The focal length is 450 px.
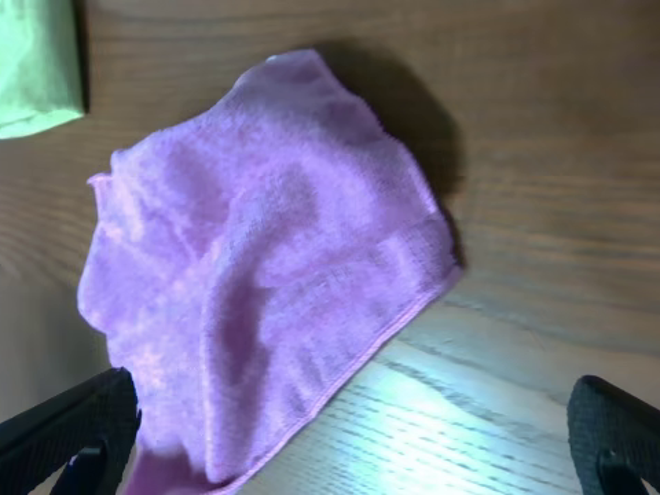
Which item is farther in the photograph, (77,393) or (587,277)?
(587,277)

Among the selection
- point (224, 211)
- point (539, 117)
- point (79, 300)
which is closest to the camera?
point (539, 117)

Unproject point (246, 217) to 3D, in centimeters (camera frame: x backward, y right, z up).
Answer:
(-22.0, -4.0, 1.4)

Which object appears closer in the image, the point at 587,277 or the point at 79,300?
the point at 587,277

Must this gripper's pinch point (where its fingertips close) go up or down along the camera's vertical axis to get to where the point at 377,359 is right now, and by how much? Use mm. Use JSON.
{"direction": "down", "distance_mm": 21}

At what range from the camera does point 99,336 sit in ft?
1.195

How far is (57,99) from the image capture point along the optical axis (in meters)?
0.351

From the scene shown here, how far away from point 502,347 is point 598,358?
3.6cm

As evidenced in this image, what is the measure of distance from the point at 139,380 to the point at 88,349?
75 mm

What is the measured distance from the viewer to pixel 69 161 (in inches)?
15.02

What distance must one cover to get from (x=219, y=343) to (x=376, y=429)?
0.309 feet

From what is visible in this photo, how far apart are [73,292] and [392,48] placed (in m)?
0.330

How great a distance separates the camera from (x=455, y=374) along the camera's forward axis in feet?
0.654

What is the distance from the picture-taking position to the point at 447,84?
0.197m

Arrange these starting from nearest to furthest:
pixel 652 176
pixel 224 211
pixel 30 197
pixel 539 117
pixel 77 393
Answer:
pixel 77 393 → pixel 652 176 → pixel 539 117 → pixel 224 211 → pixel 30 197

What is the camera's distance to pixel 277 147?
0.191 m

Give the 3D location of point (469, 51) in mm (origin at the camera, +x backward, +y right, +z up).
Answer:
(-191, 61, 85)

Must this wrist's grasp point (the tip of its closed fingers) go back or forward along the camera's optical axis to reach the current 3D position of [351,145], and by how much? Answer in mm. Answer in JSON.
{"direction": "forward", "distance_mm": 86}

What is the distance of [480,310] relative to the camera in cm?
19.2

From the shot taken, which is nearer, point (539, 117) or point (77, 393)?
point (77, 393)

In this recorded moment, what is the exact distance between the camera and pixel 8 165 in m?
0.446

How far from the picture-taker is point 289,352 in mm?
249

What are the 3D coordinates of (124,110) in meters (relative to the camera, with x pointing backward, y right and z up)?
(-0.336, -0.152, 0.102)

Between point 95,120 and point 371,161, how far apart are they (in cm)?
27.7

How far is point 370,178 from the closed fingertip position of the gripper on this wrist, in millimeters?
109

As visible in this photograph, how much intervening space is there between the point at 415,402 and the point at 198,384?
0.150 metres

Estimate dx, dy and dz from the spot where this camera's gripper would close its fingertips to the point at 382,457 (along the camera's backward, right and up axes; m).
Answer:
(-0.127, 0.023, -0.071)
